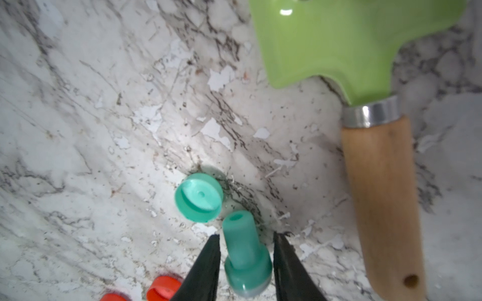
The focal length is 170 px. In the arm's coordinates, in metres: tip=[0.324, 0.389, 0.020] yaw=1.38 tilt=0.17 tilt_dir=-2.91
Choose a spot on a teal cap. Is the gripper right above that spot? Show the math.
Teal cap: pixel (199, 197)
Spot straight below the gripper: (243, 245)
Error right in the image ≈ -0.027 m
Error up in the image ≈ 0.022 m
Image right, in the arm's axes = (cos(yaw), sin(yaw)) = (cos(1.38), sin(1.38)) = (0.190, 0.982)
Image up, in the arm's axes = (-sin(yaw), cos(yaw)) = (-0.982, 0.190)
Move = error right * image right + error up * image up = -0.027 * (0.190, 0.982) + 0.022 * (-0.982, 0.190) = (-0.027, -0.022) m
Goal = tip + move = (0.324, 0.389) + (-0.027, -0.022) = (0.297, 0.367) m
Length of the move = sqrt((-0.027)^2 + (-0.022)^2) = 0.035 m
Lined up (within 0.02 m)? 0.035 >= 0.02, so no
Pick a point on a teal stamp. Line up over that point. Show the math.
Teal stamp: pixel (243, 249)
Spot straight below the gripper: (243, 245)
Error right in the image ≈ 0.001 m
Error up in the image ≈ 0.006 m (measured parallel to the ground, though from here the point appears below the landing spot)
Image right, in the arm's axes = (cos(yaw), sin(yaw)) = (cos(1.38), sin(1.38)) = (0.190, 0.982)
Image up, in the arm's axes = (-sin(yaw), cos(yaw)) = (-0.982, 0.190)
Move = error right * image right + error up * image up = 0.001 * (0.190, 0.982) + 0.006 * (-0.982, 0.190) = (-0.006, 0.002) m
Goal = tip + move = (0.324, 0.389) + (-0.006, 0.002) = (0.318, 0.391) m
Length of the move = sqrt((-0.006)^2 + 0.002^2) = 0.006 m
Lined up already (within 0.02 m)? 0.006 < 0.02, so yes
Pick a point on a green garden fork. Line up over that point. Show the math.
Green garden fork: pixel (352, 39)
Spot straight below the gripper: (243, 245)
Error right in the image ≈ 0.041 m
Error up in the image ≈ 0.095 m
Image right, in the arm's axes = (cos(yaw), sin(yaw)) = (cos(1.38), sin(1.38)) = (0.190, 0.982)
Image up, in the arm's axes = (-sin(yaw), cos(yaw)) = (-0.982, 0.190)
Move = error right * image right + error up * image up = 0.041 * (0.190, 0.982) + 0.095 * (-0.982, 0.190) = (-0.085, 0.058) m
Goal = tip + move = (0.324, 0.389) + (-0.085, 0.058) = (0.239, 0.447) m
Length of the move = sqrt((-0.085)^2 + 0.058^2) = 0.103 m
Lined up already (within 0.02 m)? 0.103 >= 0.02, so no
